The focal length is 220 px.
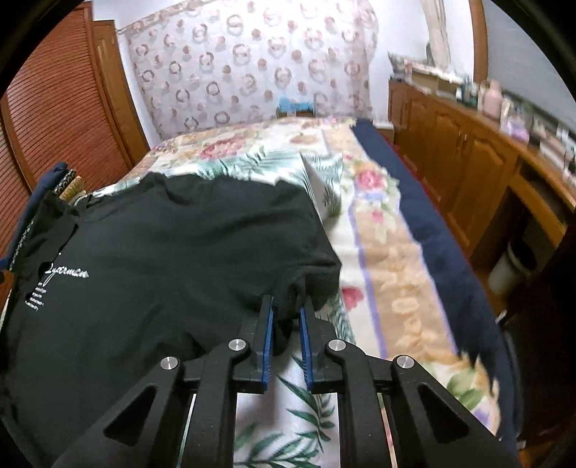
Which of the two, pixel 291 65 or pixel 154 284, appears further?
pixel 291 65

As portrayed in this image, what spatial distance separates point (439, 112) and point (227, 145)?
4.346ft

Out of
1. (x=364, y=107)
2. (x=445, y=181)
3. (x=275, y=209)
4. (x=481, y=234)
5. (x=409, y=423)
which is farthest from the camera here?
(x=364, y=107)

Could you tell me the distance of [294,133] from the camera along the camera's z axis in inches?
44.93

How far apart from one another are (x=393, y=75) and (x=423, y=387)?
2296mm

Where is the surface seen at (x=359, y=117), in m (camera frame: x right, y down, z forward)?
(0.656, -1.090, 1.854)

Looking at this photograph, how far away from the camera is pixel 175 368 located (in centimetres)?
5.9

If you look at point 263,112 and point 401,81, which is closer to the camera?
point 401,81

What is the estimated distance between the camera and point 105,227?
0.758ft

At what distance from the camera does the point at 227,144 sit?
111.7 centimetres

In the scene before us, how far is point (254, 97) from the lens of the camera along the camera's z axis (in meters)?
1.76

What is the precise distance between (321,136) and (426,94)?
0.93 m

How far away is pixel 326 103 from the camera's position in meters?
1.80

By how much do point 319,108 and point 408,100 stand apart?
79.0cm

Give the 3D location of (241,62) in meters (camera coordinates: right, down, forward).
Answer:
(-0.391, -1.493, 1.539)

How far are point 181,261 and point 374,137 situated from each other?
1.11 m

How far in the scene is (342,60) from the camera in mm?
1514

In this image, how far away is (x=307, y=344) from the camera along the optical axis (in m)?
0.08

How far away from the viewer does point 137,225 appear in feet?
0.73

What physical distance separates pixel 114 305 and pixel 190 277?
7.9 centimetres

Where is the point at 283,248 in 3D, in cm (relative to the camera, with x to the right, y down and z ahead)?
(-0.3, 1.1, 17.3)

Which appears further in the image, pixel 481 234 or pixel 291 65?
pixel 291 65

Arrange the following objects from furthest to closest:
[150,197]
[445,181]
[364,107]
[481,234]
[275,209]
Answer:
[364,107]
[445,181]
[481,234]
[150,197]
[275,209]
